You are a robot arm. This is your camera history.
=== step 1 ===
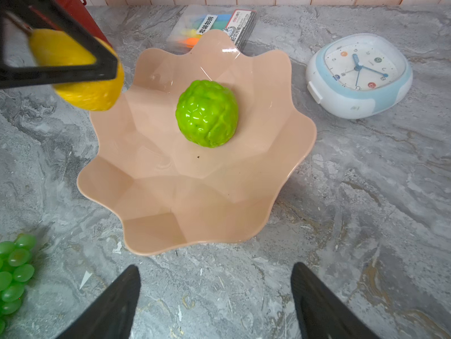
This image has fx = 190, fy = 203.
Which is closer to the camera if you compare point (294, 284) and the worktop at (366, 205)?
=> point (294, 284)
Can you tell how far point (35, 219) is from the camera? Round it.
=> 26 cm
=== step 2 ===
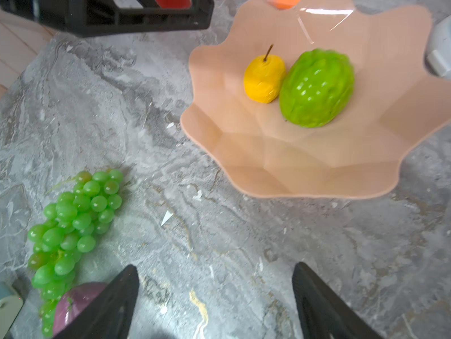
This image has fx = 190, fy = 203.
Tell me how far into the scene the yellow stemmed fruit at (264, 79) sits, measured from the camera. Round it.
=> 22 cm
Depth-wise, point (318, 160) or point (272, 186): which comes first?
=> point (272, 186)
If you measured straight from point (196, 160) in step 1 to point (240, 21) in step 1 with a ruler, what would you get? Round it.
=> 24 cm
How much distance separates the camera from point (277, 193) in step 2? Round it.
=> 17 cm
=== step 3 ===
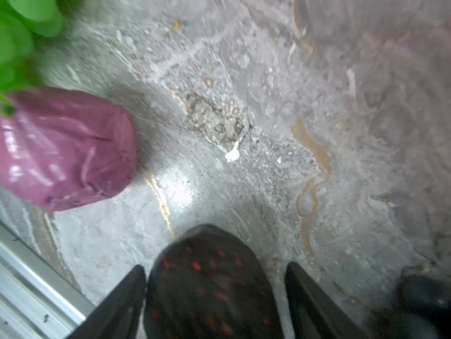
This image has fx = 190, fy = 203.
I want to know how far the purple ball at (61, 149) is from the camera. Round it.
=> 7 cm
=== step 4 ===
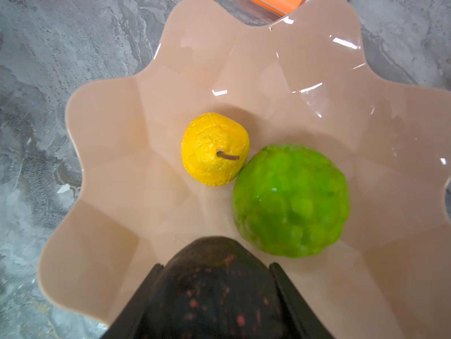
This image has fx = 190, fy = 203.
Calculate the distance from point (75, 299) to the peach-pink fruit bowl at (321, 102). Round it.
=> 20 cm
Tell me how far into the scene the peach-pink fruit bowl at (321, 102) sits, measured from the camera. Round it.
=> 15 cm
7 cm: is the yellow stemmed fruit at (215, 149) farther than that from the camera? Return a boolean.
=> true
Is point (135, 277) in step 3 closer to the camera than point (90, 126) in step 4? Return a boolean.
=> true
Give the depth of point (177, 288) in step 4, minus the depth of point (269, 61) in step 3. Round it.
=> -4 cm
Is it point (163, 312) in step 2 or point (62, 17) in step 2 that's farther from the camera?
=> point (163, 312) in step 2
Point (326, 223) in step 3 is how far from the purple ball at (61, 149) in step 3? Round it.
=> 13 cm
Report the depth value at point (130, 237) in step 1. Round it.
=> 17 cm
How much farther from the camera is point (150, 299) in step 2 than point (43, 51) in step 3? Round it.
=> 10 cm
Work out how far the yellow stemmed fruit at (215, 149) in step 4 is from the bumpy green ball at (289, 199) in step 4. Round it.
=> 5 cm
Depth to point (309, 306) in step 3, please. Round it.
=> 7 cm
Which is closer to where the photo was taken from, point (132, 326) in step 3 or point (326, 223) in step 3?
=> point (132, 326) in step 3
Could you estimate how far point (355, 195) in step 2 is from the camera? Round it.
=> 15 cm
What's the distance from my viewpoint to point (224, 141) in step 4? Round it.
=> 12 cm
